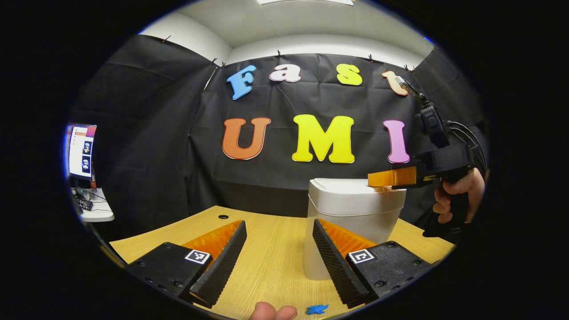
Let me know the depth of the wooden table seen at column 271, row 262. No need to be exact. About 0.32 meters
Depth comparison between the white desktop bin seen at column 355, row 218 and the spot at pixel column 322, row 226: which is farther? The white desktop bin seen at column 355, row 218
Which is nearer in depth, the spot at pixel column 344, row 128 or the spot at pixel column 372, row 215? The spot at pixel column 372, row 215
Tell me how far into the scene the spot at pixel column 286, row 265 sits, measured from the camera. No need to be exact. About 0.31 meters
nearer the camera? the spot at pixel column 232, row 90 or the spot at pixel column 344, row 232 The spot at pixel column 344, row 232
